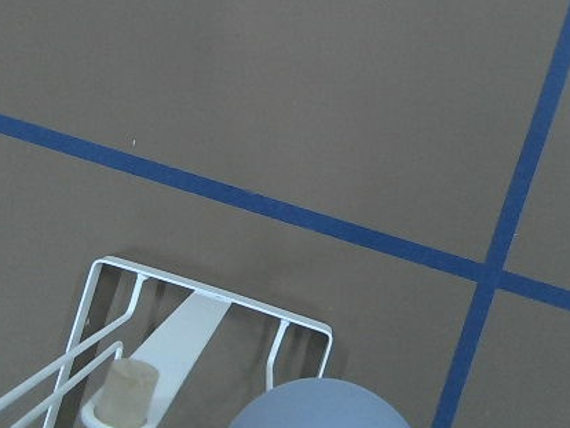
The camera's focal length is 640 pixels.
Estimate how far from the lens the surface at 406,361 is. Roughly is fine.
Around 341 mm.

How far away from the viewer does the surface at 207,376 sit? Roughly is fine.
About 348 mm.

Estimate depth: the surface at 413,10. Roughly is fine.
Roughly 328 mm from the viewpoint.

How far away from the viewer does the surface at 255,295 sit? Roughly is fine.
344 mm.

